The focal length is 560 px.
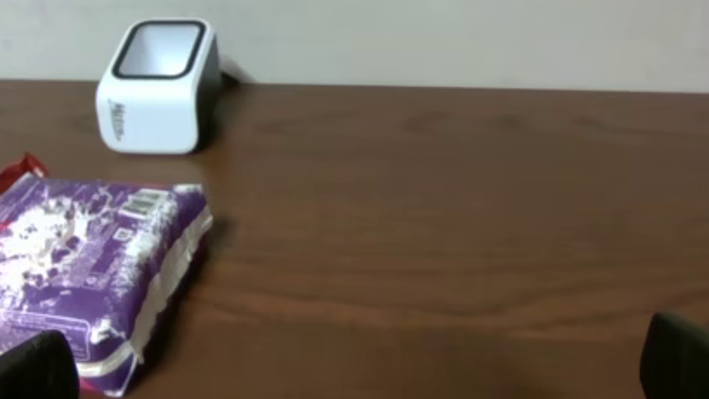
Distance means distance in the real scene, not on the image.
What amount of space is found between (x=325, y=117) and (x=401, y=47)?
0.373ft

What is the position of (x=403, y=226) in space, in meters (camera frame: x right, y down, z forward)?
(0.034, 0.018, 0.398)

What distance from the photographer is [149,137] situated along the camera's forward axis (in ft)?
1.56

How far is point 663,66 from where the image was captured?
0.56 m

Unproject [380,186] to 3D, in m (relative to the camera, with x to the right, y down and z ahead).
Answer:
(0.020, -0.011, 0.441)

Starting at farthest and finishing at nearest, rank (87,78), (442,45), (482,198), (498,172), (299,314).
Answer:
(87,78) → (442,45) → (498,172) → (482,198) → (299,314)

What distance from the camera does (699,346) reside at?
82 millimetres

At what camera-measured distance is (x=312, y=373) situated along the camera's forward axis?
296 mm

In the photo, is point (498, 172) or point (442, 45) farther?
point (442, 45)

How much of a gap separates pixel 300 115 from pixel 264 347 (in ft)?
0.94

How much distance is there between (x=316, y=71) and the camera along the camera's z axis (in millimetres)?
599

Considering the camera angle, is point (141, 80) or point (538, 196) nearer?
point (538, 196)

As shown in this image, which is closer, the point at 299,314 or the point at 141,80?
the point at 299,314

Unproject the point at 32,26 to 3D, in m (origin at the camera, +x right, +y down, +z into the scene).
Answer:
(-0.354, -0.189, 0.599)

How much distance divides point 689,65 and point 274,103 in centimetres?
41.9

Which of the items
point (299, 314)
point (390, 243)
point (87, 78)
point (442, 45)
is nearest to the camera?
point (299, 314)

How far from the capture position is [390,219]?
0.41 meters

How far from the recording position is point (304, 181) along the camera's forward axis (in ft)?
1.48

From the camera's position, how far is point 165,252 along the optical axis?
0.31 m

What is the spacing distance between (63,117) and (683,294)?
0.55 m

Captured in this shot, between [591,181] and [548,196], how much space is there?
0.05 meters

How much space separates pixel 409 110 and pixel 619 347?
1.022ft

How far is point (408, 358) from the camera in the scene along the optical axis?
0.996 ft
